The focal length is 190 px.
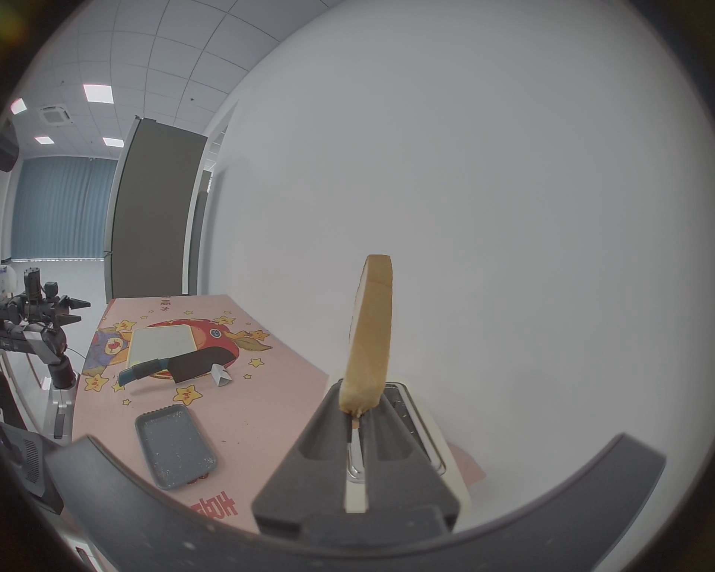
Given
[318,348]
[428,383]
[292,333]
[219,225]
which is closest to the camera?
[428,383]

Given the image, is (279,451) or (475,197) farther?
(475,197)

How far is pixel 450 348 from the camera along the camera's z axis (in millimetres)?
316

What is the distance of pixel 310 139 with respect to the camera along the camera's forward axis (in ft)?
1.759

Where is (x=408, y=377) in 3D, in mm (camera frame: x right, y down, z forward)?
(104, 186, 361)

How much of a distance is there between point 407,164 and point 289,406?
573 millimetres

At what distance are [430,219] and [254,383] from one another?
524 millimetres

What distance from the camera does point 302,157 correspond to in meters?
0.556

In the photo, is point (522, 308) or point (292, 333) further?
point (292, 333)

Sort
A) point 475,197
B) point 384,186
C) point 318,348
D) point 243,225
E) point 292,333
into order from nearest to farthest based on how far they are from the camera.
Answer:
point 475,197
point 384,186
point 318,348
point 292,333
point 243,225

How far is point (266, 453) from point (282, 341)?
40.5 centimetres

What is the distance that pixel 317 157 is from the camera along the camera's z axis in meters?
0.516

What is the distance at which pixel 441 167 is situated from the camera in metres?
0.326

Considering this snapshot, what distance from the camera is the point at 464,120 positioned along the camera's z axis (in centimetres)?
28.0

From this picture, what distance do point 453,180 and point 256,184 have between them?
2.625 feet

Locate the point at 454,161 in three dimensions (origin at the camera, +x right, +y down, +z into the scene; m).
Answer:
(0.187, -0.239, 0.309)

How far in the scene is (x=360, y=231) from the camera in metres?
0.436

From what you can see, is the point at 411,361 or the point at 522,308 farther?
the point at 411,361

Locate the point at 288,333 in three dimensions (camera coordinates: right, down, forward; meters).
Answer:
(-0.220, 0.155, 0.592)

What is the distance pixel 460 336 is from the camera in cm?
30.8

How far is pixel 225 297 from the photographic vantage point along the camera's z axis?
881 mm

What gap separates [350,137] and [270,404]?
2.207 ft

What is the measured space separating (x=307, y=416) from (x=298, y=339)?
0.851ft
